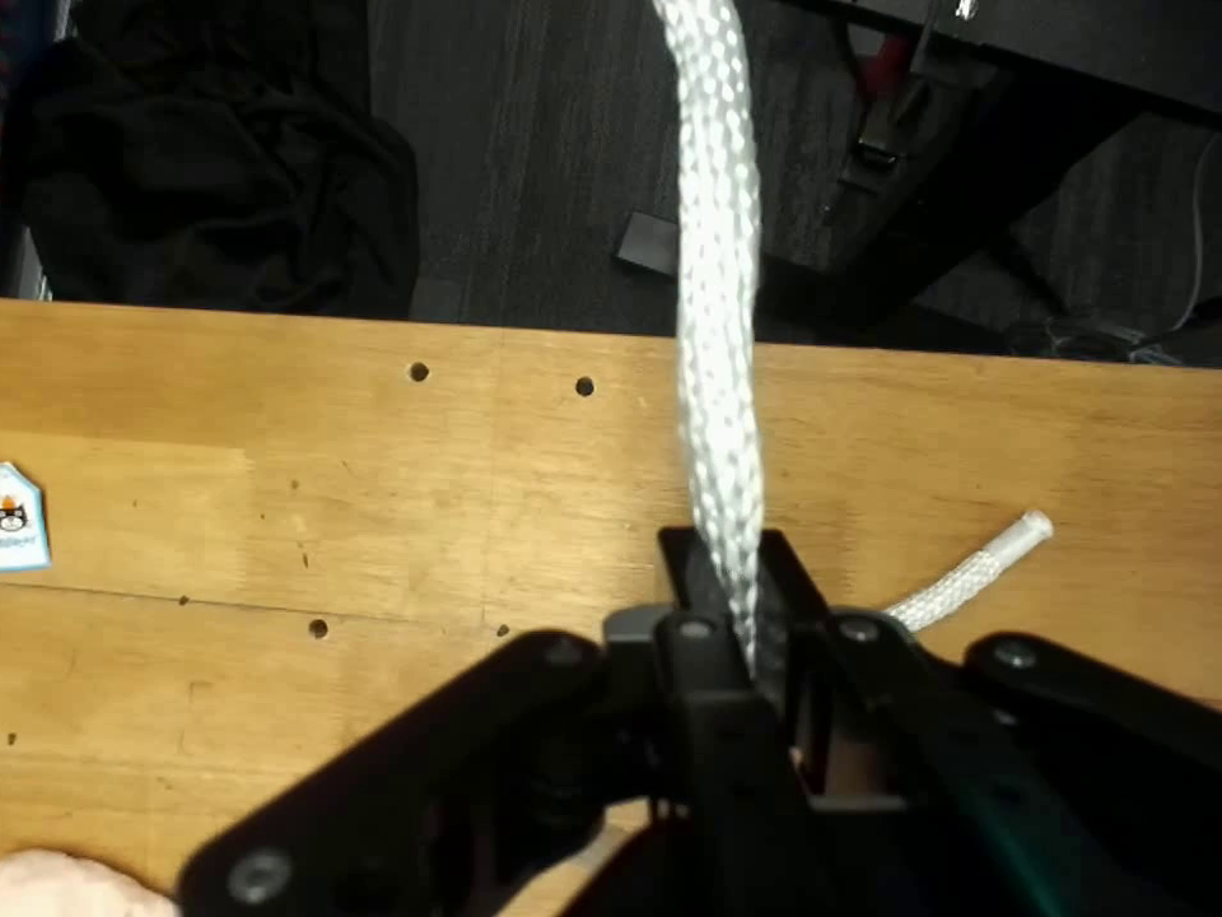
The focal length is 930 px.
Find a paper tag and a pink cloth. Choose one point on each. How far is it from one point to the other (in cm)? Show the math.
Paper tag: at (5, 498), depth ≈ 47.5 cm
Pink cloth: at (50, 876), depth ≈ 45.2 cm
Gap across the image ≈ 18.5 cm
Depth gap = 47.5 − 45.2 = 2.3 cm
Total distance = √(gap across the image² + depth gap²) = √(18.5² + 2.3²) = 18.6 cm
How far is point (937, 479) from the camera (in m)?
0.425
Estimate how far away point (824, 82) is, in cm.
129.2
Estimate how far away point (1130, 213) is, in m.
1.254
